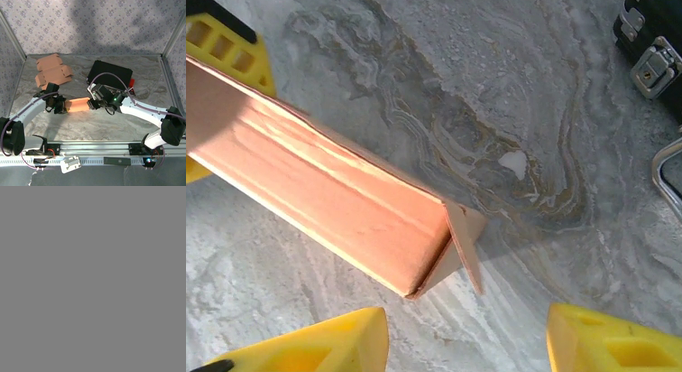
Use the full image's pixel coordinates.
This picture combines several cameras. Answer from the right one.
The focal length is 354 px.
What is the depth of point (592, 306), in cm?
22.4
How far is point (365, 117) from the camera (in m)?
0.27
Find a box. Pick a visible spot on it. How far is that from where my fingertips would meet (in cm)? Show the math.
Where the fingertips would meet: pixel (468, 322), depth: about 9.3 cm
Box: pixel (318, 189), depth: about 14.2 cm
Forward = object depth - fingertip depth = 14.2 - 9.3 = 4.9 cm
Right of the fingertips: about -6.0 cm
Down from the fingertips: about -3.5 cm
Distance = sqrt(forward^2 + right^2 + down^2) = sqrt(4.9^2 + (-6.0)^2 + (-3.5)^2) = 8.5 cm
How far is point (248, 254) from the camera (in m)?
0.24
